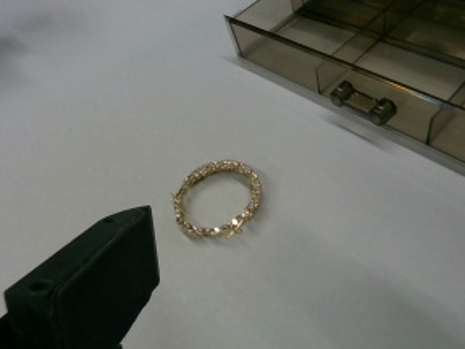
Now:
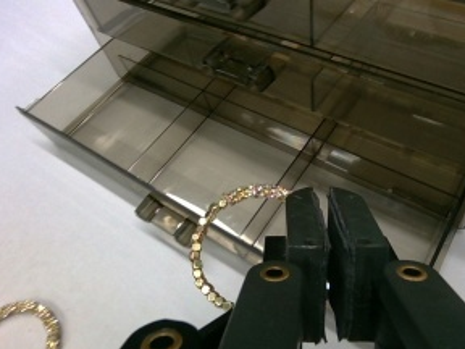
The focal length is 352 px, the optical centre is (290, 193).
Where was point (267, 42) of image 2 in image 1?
out of view
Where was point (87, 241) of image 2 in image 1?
[277, 125]
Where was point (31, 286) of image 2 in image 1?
[231, 154]
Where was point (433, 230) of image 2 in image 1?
out of view
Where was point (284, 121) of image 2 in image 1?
[456, 44]
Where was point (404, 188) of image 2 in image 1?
out of view
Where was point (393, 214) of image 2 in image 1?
out of view
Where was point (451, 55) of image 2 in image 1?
out of view
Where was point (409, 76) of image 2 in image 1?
out of view
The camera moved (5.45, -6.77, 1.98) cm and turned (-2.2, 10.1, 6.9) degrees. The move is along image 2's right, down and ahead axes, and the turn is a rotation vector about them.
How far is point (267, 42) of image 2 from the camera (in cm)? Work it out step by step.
Same point in image 1: out of view, so can't triangulate
Depth by eye ≈ 14.1 cm
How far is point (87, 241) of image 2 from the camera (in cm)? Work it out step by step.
Same point in image 1: (277, 125)
Lens distortion: small
Without the rotation = (277, 125) rotated by (2.2, -10.1, -6.9) degrees = (204, 115)
Parallax in y = 115 - 241 = -126 px
Pixels from centre = 115 - 193 = -78 px
Depth = (focal length × move down - pixels from centre × move ahead) / parallax = (352 × (-6.77) - (-78) × 1.98) / (-126) = (-2383.04 - (-154.44)) / (-126) = -2228.6 / (-126) = 17.7 cm
